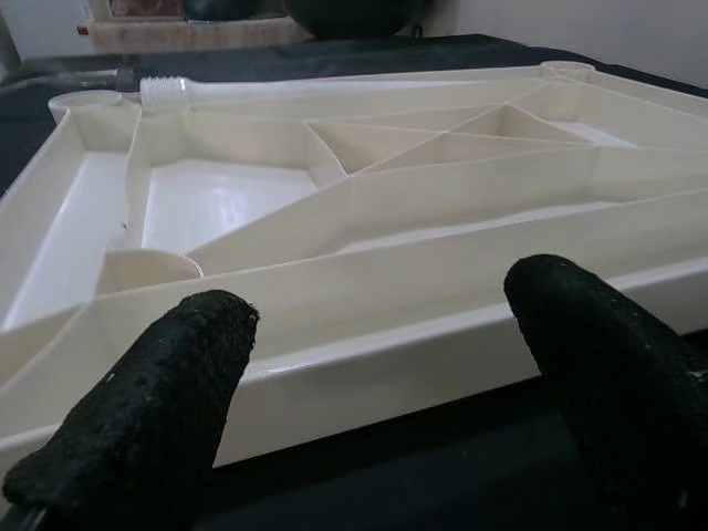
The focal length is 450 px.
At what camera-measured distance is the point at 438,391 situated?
150 mm

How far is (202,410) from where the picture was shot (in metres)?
0.074

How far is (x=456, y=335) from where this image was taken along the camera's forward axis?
137 millimetres

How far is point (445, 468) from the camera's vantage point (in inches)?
5.65

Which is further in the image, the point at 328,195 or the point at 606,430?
the point at 328,195

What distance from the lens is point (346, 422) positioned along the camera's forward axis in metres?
0.144

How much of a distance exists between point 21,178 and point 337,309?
0.173m

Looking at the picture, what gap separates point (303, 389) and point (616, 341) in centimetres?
8.5

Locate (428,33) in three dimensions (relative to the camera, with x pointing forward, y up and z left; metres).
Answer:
(0.963, 0.498, -0.162)

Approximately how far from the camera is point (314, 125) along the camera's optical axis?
0.891 feet

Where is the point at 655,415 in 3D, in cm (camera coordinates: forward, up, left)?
(6.1, -2.1, -4.1)

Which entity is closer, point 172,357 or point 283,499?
point 172,357

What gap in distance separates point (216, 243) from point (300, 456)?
78 mm

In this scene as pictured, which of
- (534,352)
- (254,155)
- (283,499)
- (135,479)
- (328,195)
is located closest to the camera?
(135,479)

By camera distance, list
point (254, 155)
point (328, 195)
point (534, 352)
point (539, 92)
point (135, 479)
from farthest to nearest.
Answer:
point (539, 92) > point (254, 155) > point (328, 195) > point (534, 352) > point (135, 479)

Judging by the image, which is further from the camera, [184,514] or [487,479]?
[487,479]

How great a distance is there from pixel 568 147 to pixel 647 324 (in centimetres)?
20.4

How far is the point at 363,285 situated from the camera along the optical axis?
15.7 centimetres

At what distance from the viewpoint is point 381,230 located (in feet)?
0.725

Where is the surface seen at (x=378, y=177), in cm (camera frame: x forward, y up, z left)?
(21.0, 4.1, -1.2)

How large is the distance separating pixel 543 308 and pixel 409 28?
977 millimetres

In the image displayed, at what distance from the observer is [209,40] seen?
1.015 metres

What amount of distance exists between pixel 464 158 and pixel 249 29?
37.41 inches
